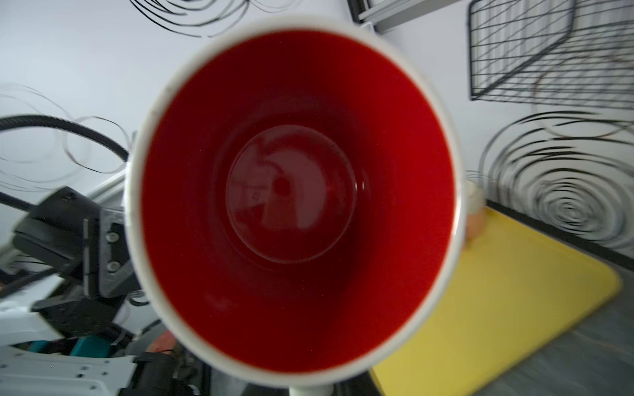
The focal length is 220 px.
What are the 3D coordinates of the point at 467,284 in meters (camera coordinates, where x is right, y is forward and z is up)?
(0.281, 0.393, -0.146)

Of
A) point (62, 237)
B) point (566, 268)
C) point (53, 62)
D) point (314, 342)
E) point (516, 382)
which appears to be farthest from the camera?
point (53, 62)

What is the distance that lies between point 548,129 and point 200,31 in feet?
2.270

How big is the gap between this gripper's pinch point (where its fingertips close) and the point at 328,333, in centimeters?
2.8

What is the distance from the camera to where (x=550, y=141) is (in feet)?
1.241

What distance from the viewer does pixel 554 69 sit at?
1.084ft

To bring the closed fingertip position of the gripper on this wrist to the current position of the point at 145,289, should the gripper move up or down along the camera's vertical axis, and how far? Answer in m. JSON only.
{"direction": "up", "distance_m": 0.030}

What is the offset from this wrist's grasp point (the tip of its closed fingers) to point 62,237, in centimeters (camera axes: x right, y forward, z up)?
(-24.5, 12.6, 1.3)

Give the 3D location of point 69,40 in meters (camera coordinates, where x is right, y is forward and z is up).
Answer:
(-0.461, 0.427, 0.282)

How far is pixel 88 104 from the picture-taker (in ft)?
1.536

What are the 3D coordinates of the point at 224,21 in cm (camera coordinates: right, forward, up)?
(-19.0, 49.4, 36.6)

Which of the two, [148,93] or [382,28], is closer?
[148,93]

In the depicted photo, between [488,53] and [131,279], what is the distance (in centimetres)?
59.5

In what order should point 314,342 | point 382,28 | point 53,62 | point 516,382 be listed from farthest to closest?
point 382,28, point 53,62, point 516,382, point 314,342

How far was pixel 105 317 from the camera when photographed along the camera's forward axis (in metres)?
0.257

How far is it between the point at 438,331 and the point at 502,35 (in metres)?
0.470

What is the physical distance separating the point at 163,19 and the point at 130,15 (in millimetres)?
58

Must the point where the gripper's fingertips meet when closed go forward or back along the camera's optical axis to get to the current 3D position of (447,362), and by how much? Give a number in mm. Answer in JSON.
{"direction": "forward", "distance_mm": 235}

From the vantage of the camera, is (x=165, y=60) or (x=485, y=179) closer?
(x=165, y=60)

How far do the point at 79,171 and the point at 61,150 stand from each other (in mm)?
47

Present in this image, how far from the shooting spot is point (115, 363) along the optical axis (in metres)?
0.364

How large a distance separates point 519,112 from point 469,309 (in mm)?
338

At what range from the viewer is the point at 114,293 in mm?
170

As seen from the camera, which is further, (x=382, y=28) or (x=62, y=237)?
(x=382, y=28)

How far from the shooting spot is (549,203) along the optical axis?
0.419m

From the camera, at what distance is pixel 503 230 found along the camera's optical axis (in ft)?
1.428

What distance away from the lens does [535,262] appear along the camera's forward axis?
1.223 feet
